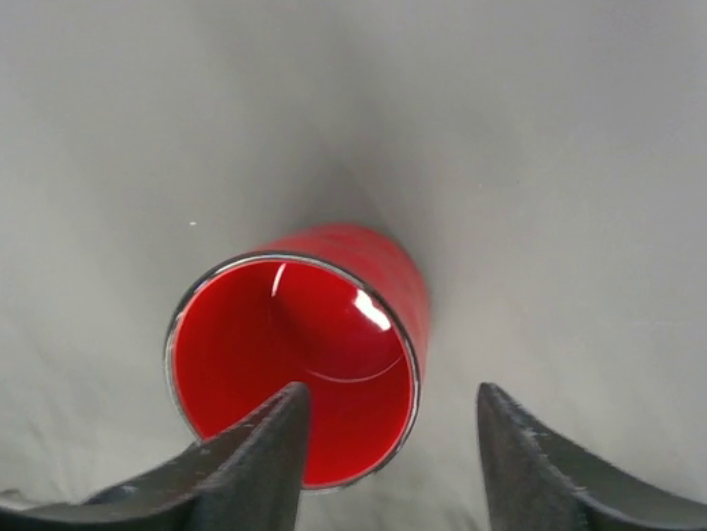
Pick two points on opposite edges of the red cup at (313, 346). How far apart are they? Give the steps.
Physical size: about 8.2 cm
Edge pixels: (191, 289), (418, 396)
Apparent size = sqrt((418 - 191)^2 + (396 - 289)^2) = 251 px
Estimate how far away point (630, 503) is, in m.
0.071
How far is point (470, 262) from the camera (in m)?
0.244
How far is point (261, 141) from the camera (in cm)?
23.8
